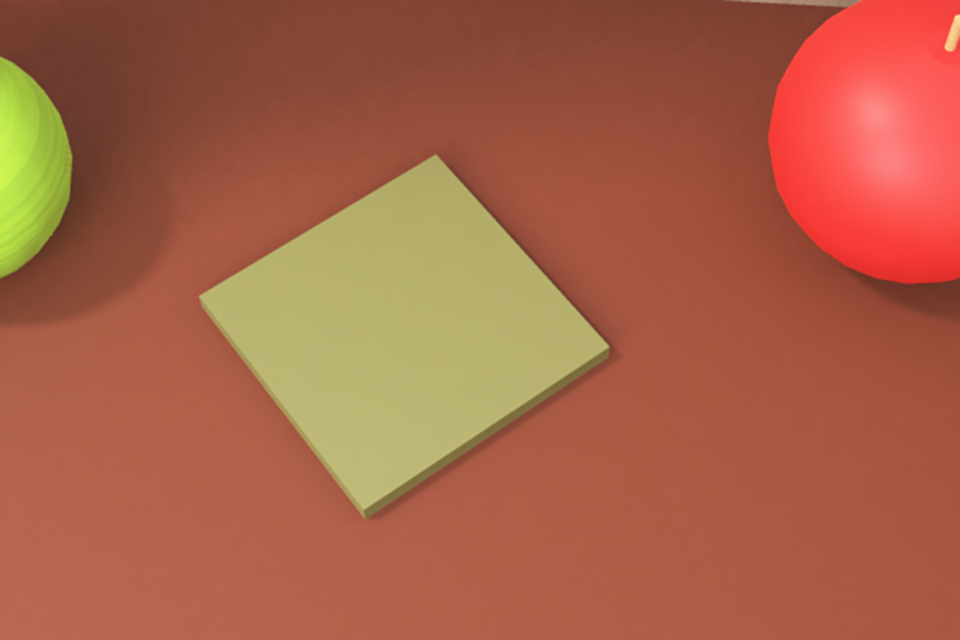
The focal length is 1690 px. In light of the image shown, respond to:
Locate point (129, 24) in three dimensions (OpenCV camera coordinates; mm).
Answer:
(-105, -88, 505)

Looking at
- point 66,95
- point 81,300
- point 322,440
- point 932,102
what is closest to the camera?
point 932,102

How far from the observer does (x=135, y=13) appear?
19.98 inches

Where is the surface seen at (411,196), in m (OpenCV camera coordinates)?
(-0.019, -0.034, 0.465)

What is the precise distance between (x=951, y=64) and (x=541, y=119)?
125 mm

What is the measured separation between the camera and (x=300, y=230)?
18.36 inches

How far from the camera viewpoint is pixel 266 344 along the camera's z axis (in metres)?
0.44

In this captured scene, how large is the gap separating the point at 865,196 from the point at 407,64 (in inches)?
5.94

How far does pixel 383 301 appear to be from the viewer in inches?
17.62

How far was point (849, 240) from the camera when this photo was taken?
1.382ft

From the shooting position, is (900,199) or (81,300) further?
(81,300)

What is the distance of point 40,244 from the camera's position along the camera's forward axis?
0.44 metres

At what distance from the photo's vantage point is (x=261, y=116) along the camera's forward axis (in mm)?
487

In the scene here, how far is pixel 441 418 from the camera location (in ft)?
1.41

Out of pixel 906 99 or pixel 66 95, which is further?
pixel 66 95

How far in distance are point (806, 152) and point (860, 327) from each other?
57mm

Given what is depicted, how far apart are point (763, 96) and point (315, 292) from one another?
143 millimetres
